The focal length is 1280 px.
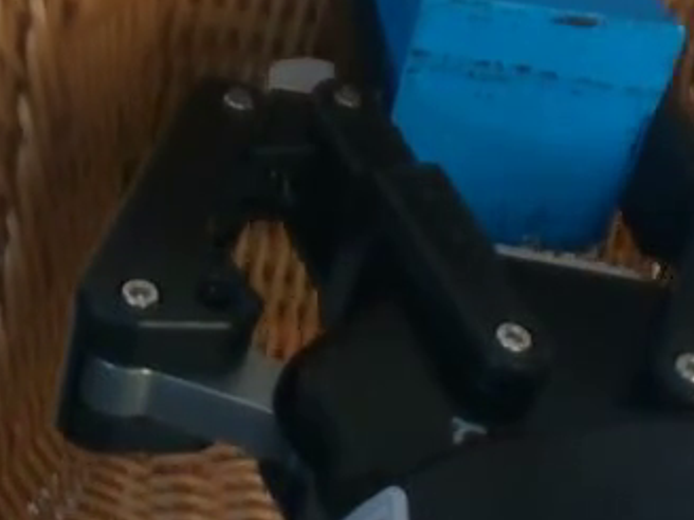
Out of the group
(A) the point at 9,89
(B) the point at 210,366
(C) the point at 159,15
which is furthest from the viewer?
(C) the point at 159,15

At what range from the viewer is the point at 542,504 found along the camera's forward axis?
0.12m

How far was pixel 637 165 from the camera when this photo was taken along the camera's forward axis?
0.723 ft

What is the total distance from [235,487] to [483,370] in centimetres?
23.8

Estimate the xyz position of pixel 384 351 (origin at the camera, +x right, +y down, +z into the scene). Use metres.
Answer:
(0.004, 0.011, 0.147)

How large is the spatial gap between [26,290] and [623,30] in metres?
0.14

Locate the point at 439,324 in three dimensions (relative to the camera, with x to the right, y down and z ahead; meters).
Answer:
(0.010, 0.007, 0.146)

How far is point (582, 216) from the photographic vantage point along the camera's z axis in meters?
0.22

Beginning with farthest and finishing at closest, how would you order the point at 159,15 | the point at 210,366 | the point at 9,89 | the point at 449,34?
the point at 159,15 > the point at 9,89 > the point at 449,34 > the point at 210,366

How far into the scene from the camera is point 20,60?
24.4 cm

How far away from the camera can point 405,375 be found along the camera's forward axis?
145 millimetres

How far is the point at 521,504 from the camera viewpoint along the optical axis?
11.6cm

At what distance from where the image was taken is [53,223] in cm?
27.9

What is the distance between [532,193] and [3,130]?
10.5 centimetres

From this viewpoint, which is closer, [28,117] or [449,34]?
[449,34]

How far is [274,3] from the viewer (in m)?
0.29

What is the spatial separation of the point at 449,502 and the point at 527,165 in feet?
0.35

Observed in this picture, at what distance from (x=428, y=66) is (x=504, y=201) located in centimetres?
2.9

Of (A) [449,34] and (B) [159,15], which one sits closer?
(A) [449,34]

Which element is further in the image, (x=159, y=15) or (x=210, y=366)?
(x=159, y=15)

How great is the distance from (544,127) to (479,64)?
0.054 feet

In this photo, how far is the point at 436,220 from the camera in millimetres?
159

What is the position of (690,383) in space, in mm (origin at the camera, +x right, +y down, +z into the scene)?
(38, 14, 142)
